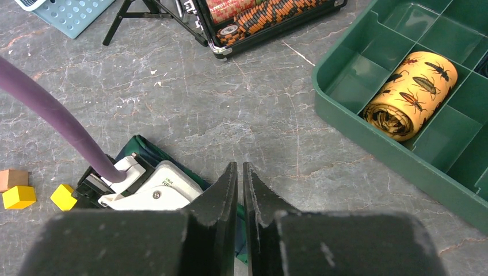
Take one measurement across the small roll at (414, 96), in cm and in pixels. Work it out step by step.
Real size ≈ 5.5 cm
Edge pixels: (390, 76), (434, 112)
Size in the image = √((434 - 390)² + (112 - 76)²) = 57 px
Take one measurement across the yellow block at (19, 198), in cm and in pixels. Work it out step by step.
Real size ≈ 3.5 cm
Edge pixels: (19, 186), (19, 209)
Size in the image = 209 - 186 = 23 px
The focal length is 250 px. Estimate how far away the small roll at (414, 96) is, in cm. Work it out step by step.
Depth = focal length × real size / size in the image = 250 × 5.5 / 57 = 24.1 cm
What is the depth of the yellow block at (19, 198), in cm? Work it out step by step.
Depth = focal length × real size / size in the image = 250 × 3.5 / 23 = 38.0 cm
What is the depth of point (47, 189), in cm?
37.9
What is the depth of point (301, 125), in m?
0.334
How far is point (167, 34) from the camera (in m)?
0.415
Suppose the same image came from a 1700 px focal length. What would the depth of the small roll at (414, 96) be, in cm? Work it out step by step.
Depth = focal length × real size / size in the image = 1700 × 5.5 / 57 = 164.0 cm
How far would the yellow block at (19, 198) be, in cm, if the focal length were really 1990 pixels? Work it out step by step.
Depth = focal length × real size / size in the image = 1990 × 3.5 / 23 = 302.8 cm
